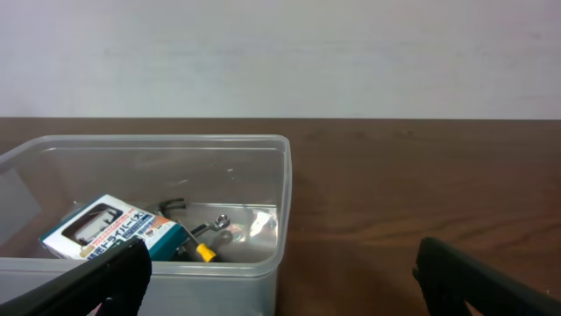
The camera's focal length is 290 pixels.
<question>So is the pale wall seen at x=280, y=53 further from the camera than 0.3 m, would you say? Reply YES or NO.</question>
<answer>YES.</answer>
<question>distance from camera to point x=211, y=299?</question>
<answer>0.201 m.</answer>
<question>For this image, determine the depth of point x=137, y=21.</question>
<answer>0.558 m.</answer>
<question>what is distance of point x=214, y=200 to the camera</question>
<answer>0.383 m.</answer>
<question>How far away from the viewer does point x=543, y=95 sit?</question>
<answer>0.554 m.</answer>
<question>Point x=214, y=200 and the pale wall seen at x=280, y=53: distance?</question>
<answer>0.332 m.</answer>
<question>Could you estimate how far point x=217, y=215 is from the camera?</question>
<answer>0.364 m.</answer>
